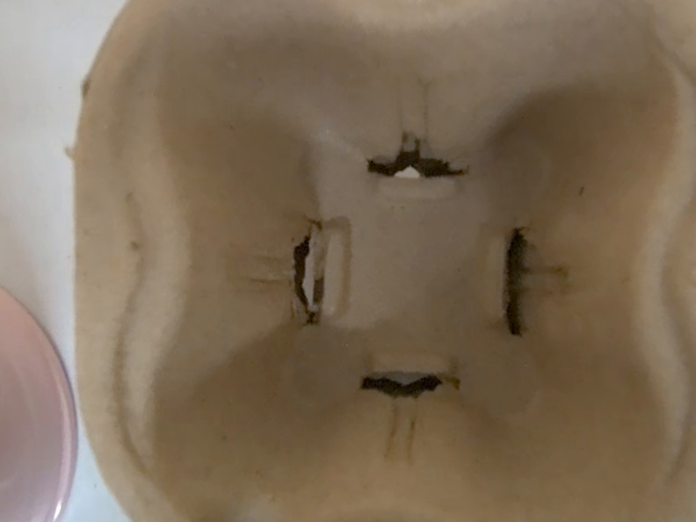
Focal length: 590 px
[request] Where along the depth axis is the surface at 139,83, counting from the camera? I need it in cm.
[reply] 8.3
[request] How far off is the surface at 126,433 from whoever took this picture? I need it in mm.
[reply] 84
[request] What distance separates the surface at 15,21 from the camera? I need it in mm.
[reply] 167
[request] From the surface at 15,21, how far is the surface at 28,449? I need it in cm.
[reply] 10.5
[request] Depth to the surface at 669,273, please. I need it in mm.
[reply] 79
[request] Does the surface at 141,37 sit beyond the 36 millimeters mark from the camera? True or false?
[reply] true
